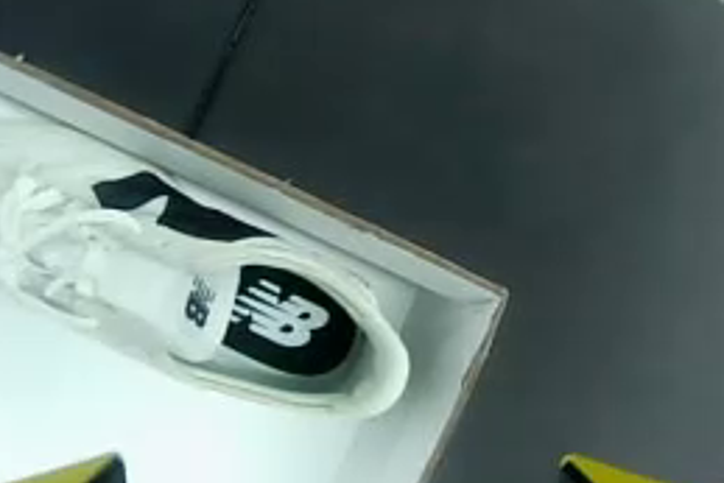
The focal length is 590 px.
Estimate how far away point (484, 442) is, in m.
0.43
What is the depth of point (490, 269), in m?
0.42
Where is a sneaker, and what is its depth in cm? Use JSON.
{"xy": [65, 219], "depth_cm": 25.9}
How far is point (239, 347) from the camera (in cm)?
32.8
